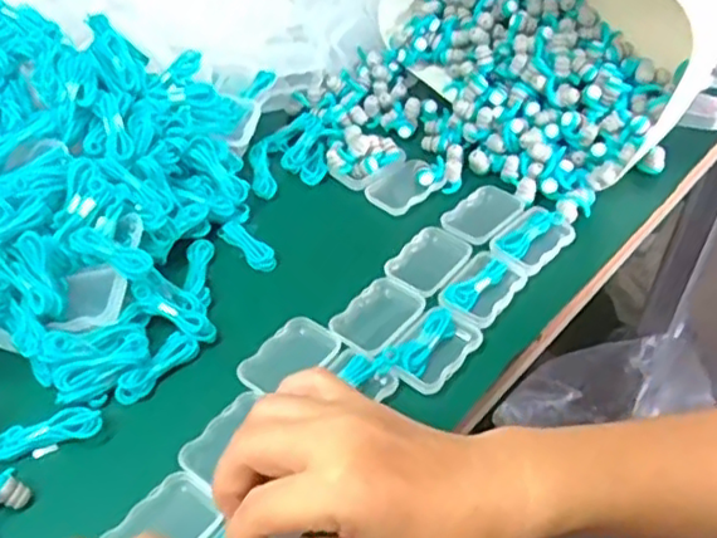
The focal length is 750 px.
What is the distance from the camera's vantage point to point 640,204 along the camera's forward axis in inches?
21.93

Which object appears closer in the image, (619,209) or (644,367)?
(619,209)

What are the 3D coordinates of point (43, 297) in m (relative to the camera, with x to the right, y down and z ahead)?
(-0.173, 0.016, 0.413)

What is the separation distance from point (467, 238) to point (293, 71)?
235mm

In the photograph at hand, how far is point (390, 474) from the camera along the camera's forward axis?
29.4 centimetres

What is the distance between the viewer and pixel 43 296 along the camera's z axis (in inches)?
16.28

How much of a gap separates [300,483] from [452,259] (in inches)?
9.12

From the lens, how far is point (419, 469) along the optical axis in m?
0.299

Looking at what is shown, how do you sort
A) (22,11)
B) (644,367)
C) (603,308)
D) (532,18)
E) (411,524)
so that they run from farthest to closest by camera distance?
(603,308), (644,367), (532,18), (22,11), (411,524)

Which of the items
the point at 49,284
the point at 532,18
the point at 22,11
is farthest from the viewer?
the point at 532,18

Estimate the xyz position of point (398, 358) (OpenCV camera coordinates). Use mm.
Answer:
(22, 49, 413)

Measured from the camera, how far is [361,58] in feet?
2.083

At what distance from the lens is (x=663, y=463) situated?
315mm

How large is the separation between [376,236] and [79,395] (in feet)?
0.745

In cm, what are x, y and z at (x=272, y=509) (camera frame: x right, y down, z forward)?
(-3.3, 9.4, 29.3)

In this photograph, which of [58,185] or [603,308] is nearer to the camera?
[58,185]

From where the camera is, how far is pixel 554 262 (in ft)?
1.610

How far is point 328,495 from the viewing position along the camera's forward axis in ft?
0.938

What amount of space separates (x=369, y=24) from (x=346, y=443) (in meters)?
0.412

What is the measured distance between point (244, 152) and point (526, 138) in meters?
0.206

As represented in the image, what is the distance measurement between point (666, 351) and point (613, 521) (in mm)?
728

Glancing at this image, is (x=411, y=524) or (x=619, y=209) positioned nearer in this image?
(x=411, y=524)

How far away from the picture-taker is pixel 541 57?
54.8 cm
